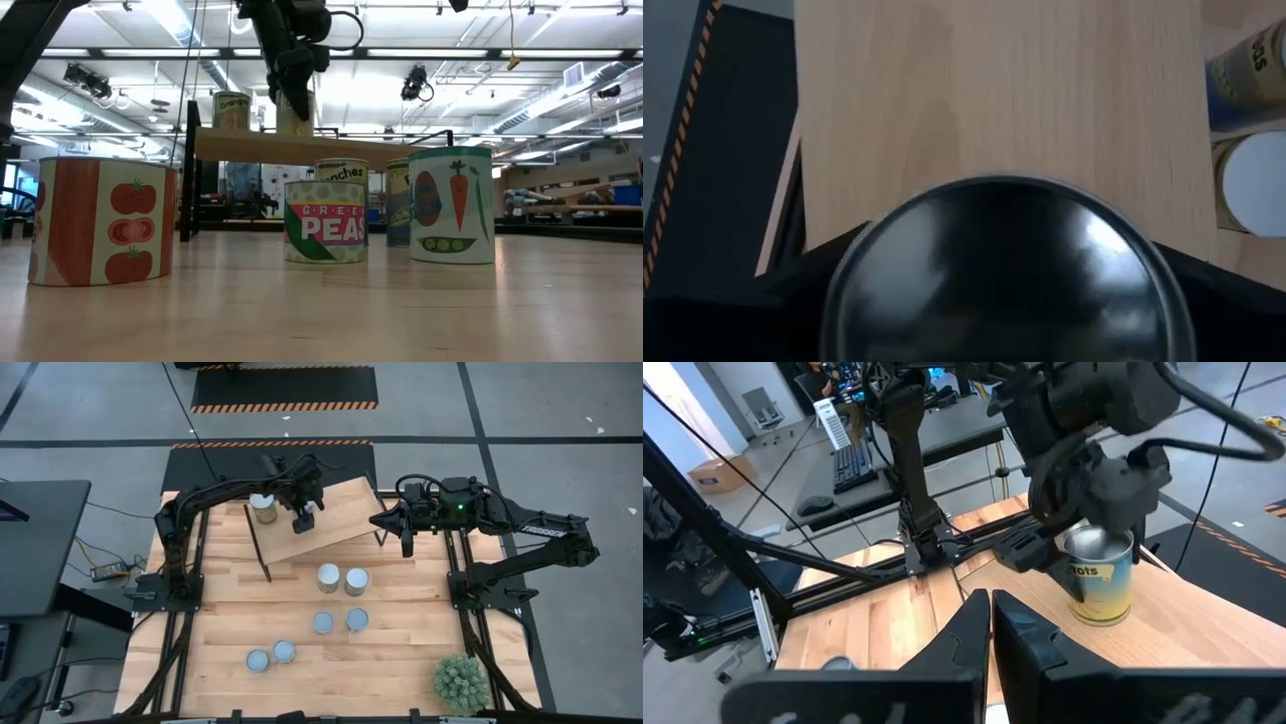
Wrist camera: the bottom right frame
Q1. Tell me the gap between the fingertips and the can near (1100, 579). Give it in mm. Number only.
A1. 248

